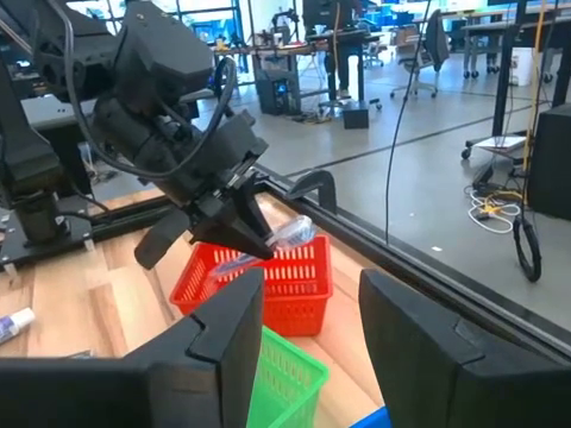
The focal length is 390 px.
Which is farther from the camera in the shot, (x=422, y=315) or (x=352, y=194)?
(x=352, y=194)

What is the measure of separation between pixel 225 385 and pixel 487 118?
4.555m

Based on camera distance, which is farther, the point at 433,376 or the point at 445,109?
the point at 445,109

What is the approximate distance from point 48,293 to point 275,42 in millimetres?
4742

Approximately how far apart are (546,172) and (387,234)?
0.894 metres

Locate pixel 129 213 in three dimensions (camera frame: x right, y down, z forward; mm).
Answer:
(-267, -1, 657)

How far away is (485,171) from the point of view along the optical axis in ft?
8.575

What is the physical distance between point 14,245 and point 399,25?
211.35 inches

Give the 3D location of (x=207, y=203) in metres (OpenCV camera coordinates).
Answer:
(-0.068, -0.009, 0.335)

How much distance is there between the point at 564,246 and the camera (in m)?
1.868

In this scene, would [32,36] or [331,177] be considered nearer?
[32,36]

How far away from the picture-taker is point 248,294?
0.085 m

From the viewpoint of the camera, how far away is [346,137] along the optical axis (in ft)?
12.902

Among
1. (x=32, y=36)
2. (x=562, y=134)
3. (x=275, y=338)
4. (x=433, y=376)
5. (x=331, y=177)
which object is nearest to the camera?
(x=433, y=376)

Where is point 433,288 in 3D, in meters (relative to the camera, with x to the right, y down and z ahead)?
(0.155, 0.078, 0.403)

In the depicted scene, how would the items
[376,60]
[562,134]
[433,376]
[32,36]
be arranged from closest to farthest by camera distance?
[433,376] → [32,36] → [562,134] → [376,60]

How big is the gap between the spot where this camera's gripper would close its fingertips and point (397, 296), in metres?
0.025

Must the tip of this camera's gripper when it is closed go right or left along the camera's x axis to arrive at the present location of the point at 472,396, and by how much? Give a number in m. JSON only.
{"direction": "right", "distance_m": 0.021}

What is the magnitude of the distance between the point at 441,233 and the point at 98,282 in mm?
1954

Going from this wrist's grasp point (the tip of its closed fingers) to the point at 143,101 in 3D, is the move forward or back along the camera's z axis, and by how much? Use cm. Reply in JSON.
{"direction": "forward", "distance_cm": 20.1}

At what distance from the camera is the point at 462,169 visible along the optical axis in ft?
9.456

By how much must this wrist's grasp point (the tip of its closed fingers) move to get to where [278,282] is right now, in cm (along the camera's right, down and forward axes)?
(-1.7, 6.1, 34.4)

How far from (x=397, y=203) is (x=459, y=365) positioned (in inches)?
99.35

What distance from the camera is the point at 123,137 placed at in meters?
0.333

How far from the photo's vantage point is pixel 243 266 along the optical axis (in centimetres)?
43.0

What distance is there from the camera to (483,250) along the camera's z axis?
75.55 inches

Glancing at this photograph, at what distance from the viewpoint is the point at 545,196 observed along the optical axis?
82.48 inches
